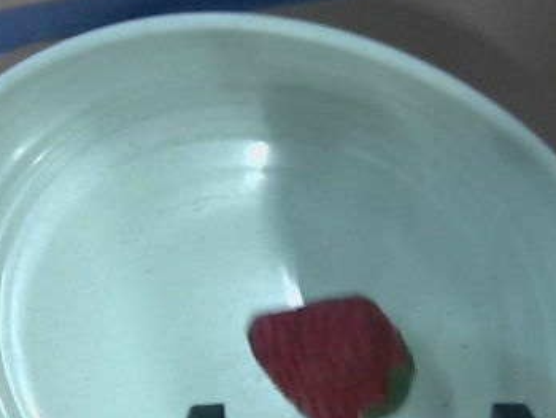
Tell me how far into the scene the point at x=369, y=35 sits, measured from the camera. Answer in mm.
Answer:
172 millimeters
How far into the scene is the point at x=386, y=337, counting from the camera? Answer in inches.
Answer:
7 inches
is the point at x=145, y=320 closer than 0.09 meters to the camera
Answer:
no
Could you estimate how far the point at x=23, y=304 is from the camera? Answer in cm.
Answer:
20 centimeters
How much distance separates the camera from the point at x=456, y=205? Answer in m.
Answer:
0.17 meters
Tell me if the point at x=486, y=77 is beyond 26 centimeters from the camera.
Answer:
no
